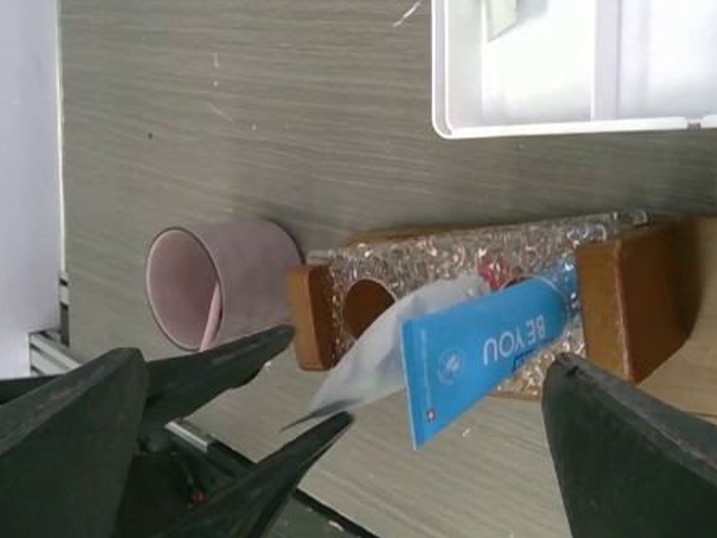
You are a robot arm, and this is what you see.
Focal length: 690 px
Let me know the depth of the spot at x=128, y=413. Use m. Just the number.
0.138

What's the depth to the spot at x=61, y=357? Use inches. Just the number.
31.8

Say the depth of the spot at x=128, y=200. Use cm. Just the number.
66.4

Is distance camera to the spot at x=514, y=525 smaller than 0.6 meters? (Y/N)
Y

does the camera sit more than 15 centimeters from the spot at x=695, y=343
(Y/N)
Y

